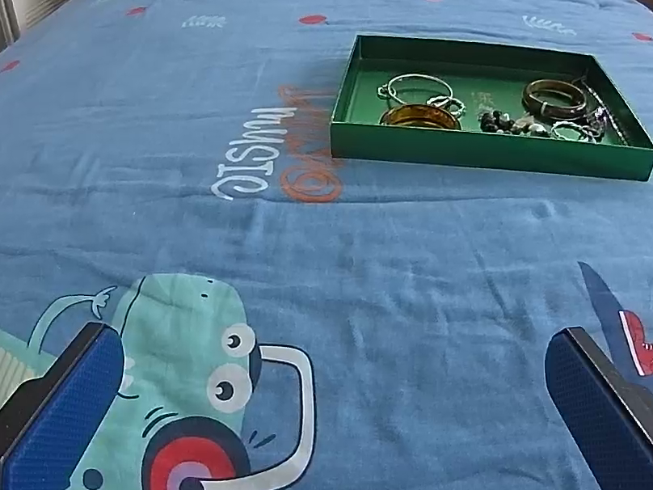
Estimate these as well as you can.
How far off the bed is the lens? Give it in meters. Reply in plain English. It's 0.262 m up.
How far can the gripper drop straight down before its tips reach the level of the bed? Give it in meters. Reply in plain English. I'd estimate 0.153 m.
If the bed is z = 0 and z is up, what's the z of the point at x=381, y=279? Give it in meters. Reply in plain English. It's 0.000 m up.
